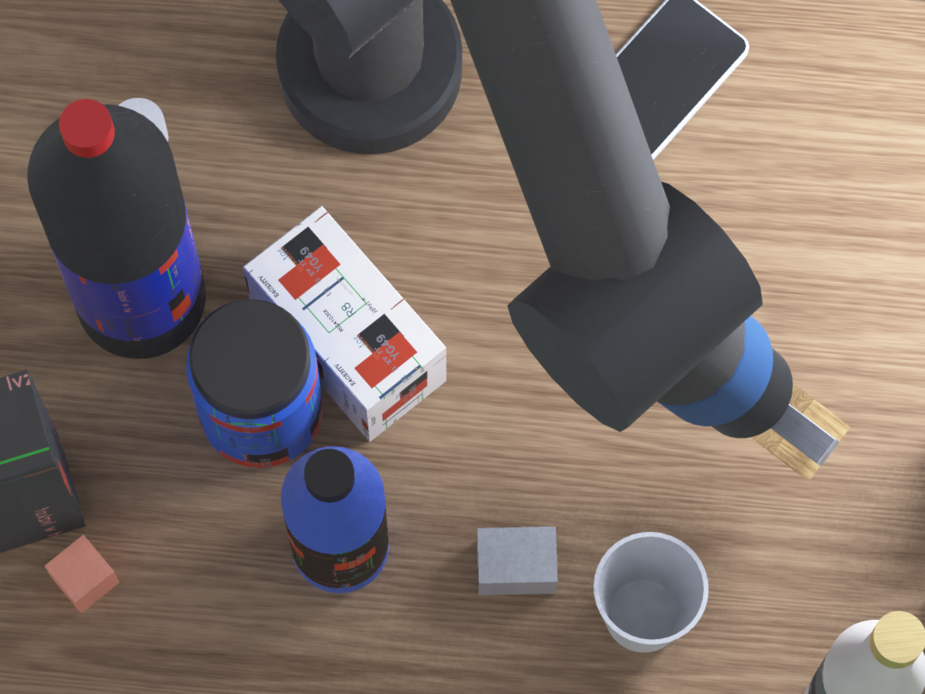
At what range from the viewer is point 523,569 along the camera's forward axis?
6.121 feet

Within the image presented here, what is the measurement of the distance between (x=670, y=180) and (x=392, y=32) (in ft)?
0.777

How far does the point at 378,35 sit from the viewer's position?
1861 millimetres

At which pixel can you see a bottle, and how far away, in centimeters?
(875, 658), 167.0 centimeters

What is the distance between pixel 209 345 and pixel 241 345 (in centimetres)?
2.0

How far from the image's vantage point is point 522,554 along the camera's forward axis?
1.869 m

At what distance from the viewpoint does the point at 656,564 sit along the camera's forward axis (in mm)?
1869

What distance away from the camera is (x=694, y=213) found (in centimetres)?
158.9

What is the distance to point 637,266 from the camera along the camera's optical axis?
5.173 feet

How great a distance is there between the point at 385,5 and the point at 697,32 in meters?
0.304

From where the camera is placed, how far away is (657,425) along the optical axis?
193.1cm

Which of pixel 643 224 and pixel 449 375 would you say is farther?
pixel 449 375

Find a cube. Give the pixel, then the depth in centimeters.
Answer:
[82, 574], 186.6 centimeters

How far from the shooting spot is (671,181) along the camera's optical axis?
6.507ft

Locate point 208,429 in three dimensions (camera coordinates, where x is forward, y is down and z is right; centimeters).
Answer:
(187.9, 5.4, -16.4)

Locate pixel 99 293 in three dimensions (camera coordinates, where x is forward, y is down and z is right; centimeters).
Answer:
(181.6, -3.4, -22.7)

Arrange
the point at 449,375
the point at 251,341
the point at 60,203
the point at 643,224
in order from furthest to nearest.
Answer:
the point at 449,375, the point at 251,341, the point at 60,203, the point at 643,224

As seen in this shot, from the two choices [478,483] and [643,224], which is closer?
[643,224]

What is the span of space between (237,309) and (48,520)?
18.9 cm
